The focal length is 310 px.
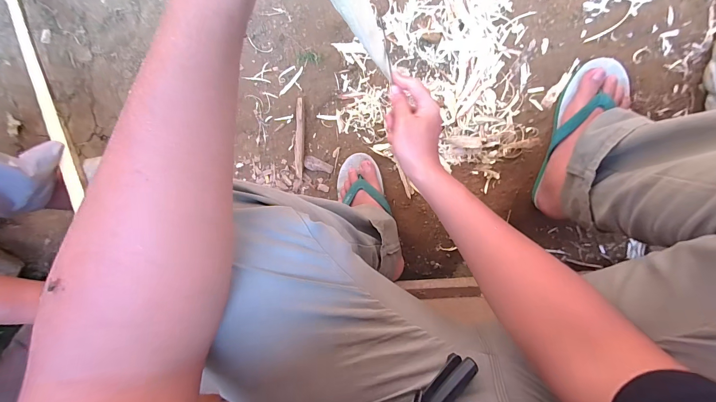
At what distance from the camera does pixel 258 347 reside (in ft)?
0.84

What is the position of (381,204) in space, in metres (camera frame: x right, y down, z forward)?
(0.047, 0.007, 0.631)

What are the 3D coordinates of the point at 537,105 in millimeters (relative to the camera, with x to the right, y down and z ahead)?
(317, -168, 551)

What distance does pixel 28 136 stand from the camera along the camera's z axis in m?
0.80

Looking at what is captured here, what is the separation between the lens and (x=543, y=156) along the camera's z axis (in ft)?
1.88

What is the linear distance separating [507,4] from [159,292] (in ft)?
2.11

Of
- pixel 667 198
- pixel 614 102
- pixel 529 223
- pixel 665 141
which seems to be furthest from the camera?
pixel 529 223

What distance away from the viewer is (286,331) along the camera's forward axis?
268 mm

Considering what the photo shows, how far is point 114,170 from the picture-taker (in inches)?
6.63

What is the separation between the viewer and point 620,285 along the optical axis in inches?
11.76

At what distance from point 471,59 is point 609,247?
1.522 feet

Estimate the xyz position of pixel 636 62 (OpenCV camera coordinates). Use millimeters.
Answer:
(453, -225, 509)

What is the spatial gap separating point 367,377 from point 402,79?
357 mm

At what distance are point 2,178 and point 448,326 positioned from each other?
2.398 feet

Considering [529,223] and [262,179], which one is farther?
[262,179]

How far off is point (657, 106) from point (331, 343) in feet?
2.10

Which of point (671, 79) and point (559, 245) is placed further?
point (559, 245)

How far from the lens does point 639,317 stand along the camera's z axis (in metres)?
0.27

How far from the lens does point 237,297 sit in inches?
9.47

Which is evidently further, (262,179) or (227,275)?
(262,179)

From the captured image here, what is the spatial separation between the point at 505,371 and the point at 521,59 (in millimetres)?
493

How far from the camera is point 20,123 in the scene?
78.5 centimetres

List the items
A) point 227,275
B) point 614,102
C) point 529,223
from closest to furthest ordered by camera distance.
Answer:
point 227,275 < point 614,102 < point 529,223
